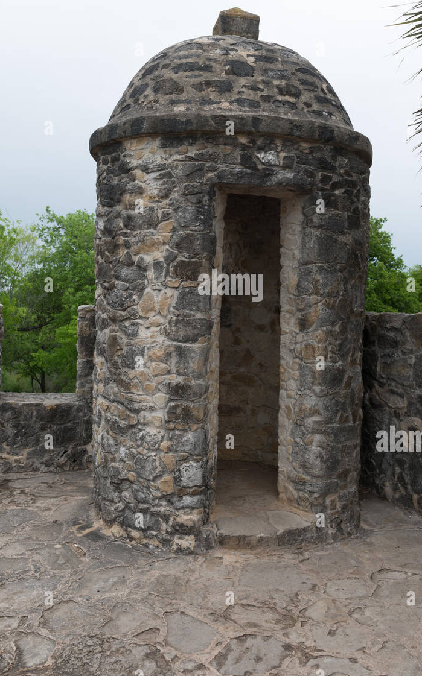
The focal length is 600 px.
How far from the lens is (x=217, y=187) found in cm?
471

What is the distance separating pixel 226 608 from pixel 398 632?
3.57ft

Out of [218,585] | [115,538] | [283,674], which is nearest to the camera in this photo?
[283,674]

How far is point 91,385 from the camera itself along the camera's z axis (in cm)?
707

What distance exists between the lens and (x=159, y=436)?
4.78m

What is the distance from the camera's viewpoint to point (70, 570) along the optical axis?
14.7ft

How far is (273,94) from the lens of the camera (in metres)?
4.74

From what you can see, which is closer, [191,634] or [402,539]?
[191,634]

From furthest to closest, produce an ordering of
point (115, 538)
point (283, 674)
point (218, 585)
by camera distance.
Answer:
point (115, 538) → point (218, 585) → point (283, 674)

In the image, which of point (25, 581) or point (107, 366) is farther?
point (107, 366)

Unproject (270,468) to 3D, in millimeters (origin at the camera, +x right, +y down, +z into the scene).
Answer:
(670, 1469, 6802)

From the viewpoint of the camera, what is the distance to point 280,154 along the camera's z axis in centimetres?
466

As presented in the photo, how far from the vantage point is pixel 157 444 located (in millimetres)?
4789

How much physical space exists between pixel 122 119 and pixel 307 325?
2.29 meters

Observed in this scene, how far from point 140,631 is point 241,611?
0.67 metres

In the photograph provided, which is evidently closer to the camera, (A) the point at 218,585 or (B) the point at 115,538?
(A) the point at 218,585

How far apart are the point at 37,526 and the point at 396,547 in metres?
3.04

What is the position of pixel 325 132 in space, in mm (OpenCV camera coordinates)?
(909, -1636, 4679)

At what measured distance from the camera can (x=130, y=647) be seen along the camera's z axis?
353cm

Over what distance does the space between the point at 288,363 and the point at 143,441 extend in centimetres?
140

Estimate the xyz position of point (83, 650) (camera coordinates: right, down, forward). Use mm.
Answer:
(-725, 1781, 3516)

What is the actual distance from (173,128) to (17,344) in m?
16.0

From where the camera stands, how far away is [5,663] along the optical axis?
134 inches
